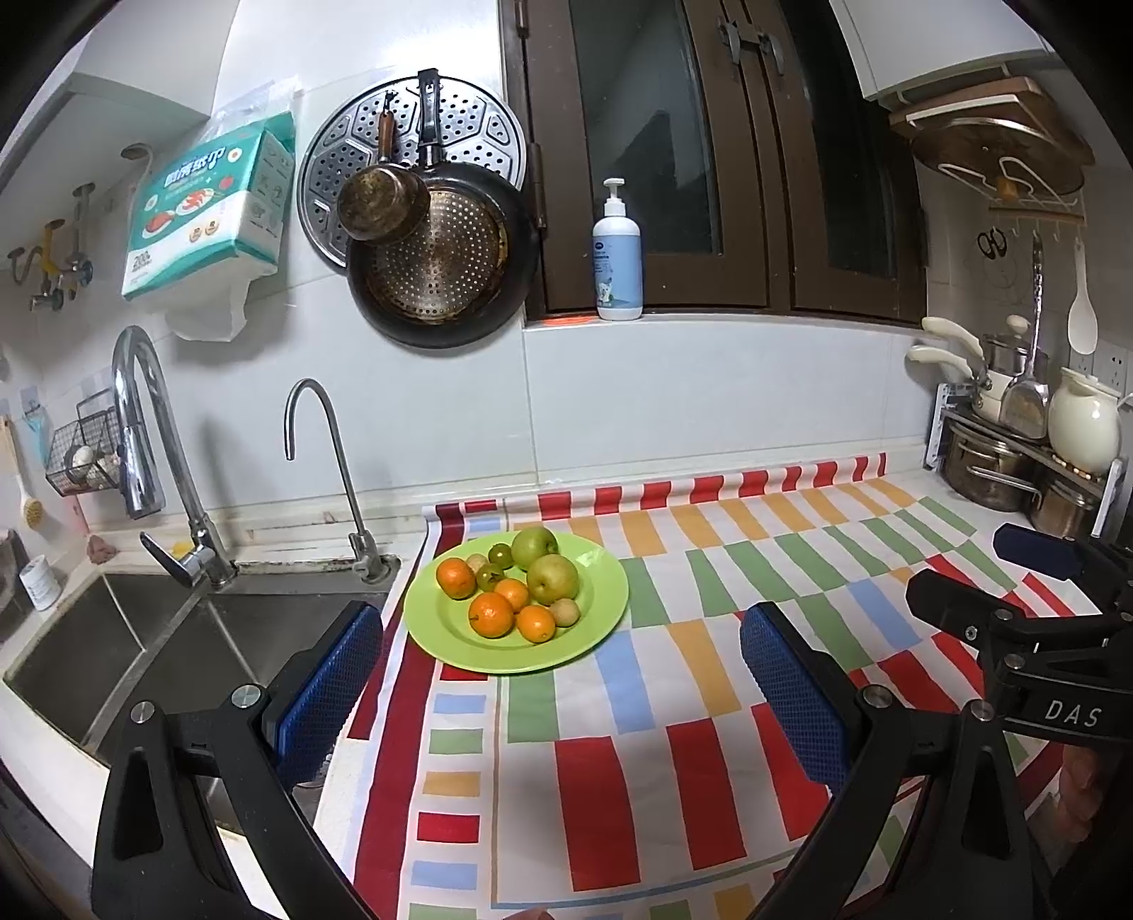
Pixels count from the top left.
With the green plate at (434,618) as reference, answer right or left: where is the striped cloth at (635,778) in the image?
right
The striped cloth at (635,778) is fixed. To meet it, should the orange at (489,614) go farther from the camera or closer to the camera? Reply with one of those two words.
closer
Going by the picture alone, is the striped cloth at (635,778) up or down from the orange at (489,614)? One word.
down
Which way does the green plate at (434,618) have to go in the picture to reach the striped cloth at (635,778)? Up or down?
down
The striped cloth at (635,778) is where the green plate at (434,618) needs to go. Does it have to move closer to the camera or farther from the camera?
closer
Please say whether the orange at (489,614) is too wide for gripper fingers that open to 6cm. (Y/N)
N
